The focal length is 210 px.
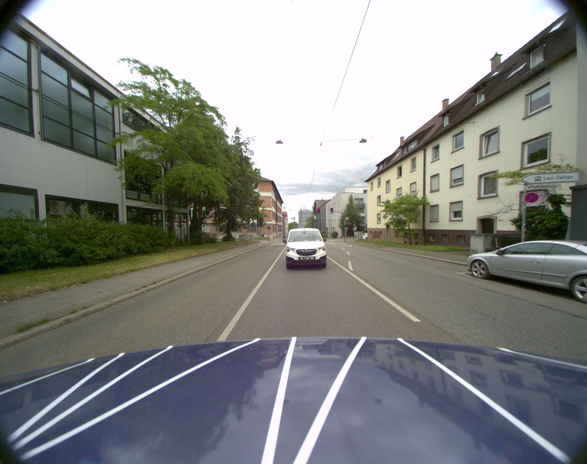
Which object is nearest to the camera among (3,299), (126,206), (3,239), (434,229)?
(3,299)

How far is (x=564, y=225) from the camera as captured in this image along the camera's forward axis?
8399mm

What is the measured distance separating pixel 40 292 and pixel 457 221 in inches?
937

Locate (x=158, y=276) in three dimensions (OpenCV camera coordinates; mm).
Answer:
(-5219, 1630, 7927)

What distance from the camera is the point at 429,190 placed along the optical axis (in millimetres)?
20844

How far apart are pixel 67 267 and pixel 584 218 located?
1996 centimetres

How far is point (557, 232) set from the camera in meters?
8.52

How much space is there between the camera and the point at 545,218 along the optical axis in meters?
8.99

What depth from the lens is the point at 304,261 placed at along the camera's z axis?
921cm

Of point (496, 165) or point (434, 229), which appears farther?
point (434, 229)

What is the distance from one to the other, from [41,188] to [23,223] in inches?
138

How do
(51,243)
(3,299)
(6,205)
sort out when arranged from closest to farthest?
(3,299) → (51,243) → (6,205)

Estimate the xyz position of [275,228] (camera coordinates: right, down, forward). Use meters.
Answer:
(-5.96, -1.76, 63.26)

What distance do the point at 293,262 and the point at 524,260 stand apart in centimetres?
739

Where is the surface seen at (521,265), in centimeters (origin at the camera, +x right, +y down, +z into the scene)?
(637, 89, 579)

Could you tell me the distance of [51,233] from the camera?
8084 millimetres

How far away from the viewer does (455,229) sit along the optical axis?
57.2 ft

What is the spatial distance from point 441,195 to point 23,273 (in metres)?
26.8

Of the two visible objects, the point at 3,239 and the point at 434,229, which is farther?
the point at 434,229

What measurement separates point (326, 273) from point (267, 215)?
146 feet

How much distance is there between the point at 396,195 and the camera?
1090 inches

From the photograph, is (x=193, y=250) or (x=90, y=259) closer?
(x=90, y=259)

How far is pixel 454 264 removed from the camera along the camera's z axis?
10.9m
